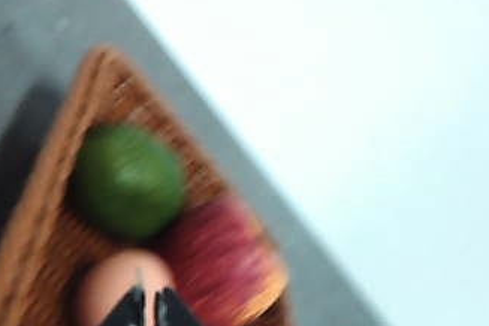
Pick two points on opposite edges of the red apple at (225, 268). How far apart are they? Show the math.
Real span ≈ 7.0 cm
Endpoints: (187, 210), (257, 316)
Span in the image = sqrt((257 - 187)^2 + (316 - 210)^2) = 127 px
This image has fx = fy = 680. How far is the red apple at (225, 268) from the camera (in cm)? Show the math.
Distance = focal length * real span / span in the image = 680 * 7.0 / 127 = 37.5 cm
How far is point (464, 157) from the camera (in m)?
0.793
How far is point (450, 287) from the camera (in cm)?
87.8
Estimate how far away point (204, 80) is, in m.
0.779
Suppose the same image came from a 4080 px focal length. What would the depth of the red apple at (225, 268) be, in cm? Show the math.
Distance = focal length * real span / span in the image = 4080 * 7.0 / 127 = 224.9 cm
